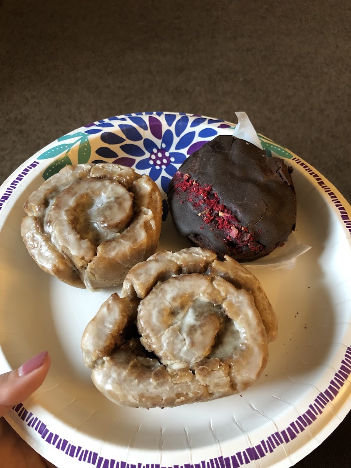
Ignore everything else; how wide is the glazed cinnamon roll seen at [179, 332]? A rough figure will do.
My estimate is 10 centimeters.

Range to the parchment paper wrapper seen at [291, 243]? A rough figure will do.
Depth: 35 centimeters.

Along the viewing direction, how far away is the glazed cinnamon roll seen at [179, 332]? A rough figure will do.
I'd estimate 27 centimeters.

